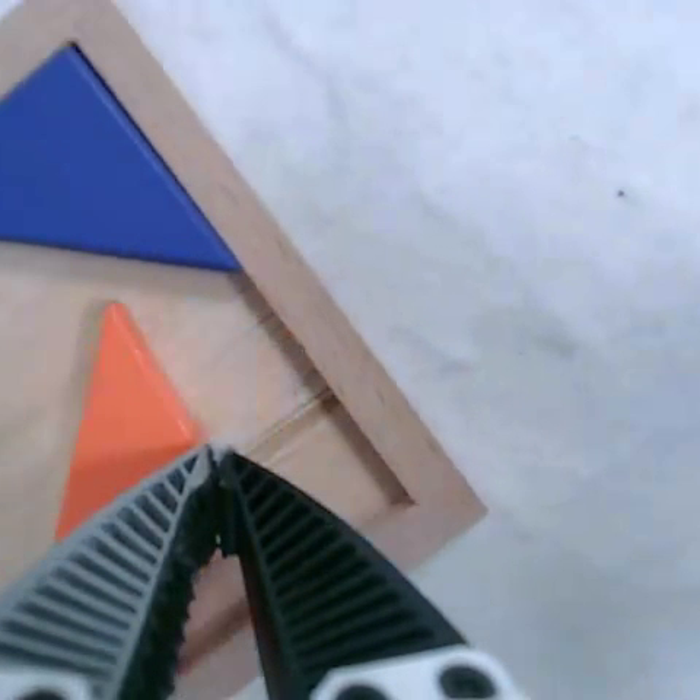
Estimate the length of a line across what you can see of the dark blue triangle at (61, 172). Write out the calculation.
Physical size ≈ 3.5 cm
Endpoints: (51, 245), (79, 50)
Apparent size = √((79 - 51)² + (245 - 50)²) = 197 px
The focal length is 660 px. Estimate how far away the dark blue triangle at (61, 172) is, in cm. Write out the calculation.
Depth = focal length × physical size / apparent size = 660 × 3.5 / 197 = 11.7 cm
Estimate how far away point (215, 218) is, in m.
0.12
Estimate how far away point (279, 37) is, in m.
0.12
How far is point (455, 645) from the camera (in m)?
0.08
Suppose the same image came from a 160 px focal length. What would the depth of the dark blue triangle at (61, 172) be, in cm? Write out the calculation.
Depth = focal length × physical size / apparent size = 160 × 3.5 / 197 = 2.8 cm
